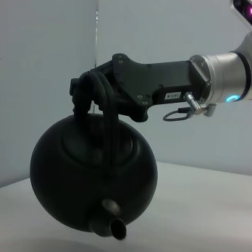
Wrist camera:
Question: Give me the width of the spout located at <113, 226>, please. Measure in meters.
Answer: 0.016m.

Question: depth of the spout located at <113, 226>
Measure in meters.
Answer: 0.368m.

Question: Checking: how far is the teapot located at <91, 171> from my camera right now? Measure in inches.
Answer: 15.4in.

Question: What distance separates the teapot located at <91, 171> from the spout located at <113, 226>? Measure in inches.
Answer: 2.0in.

